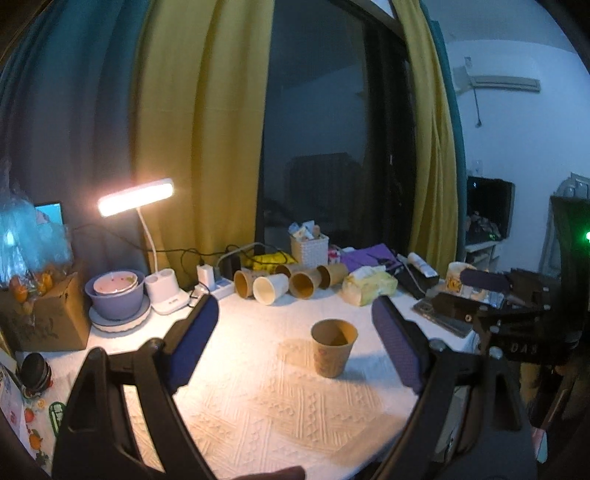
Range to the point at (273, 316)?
50.1 cm
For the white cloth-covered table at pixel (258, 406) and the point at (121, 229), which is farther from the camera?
the point at (121, 229)
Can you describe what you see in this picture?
Your dark gripper jaws reach over a white-covered table holding several paper cups, a lit desk lamp, stacked bowls and other clutter, with yellow and blue curtains by a dark window behind it.
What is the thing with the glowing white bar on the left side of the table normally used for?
Lighting up a work area
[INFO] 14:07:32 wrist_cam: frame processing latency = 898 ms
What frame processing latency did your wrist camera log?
The logged frame processing latency was 898 ms.
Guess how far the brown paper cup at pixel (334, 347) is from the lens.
29.1 cm
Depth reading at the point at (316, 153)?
100.2 cm
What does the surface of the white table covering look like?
It has a textured, embossed-looking pattern.
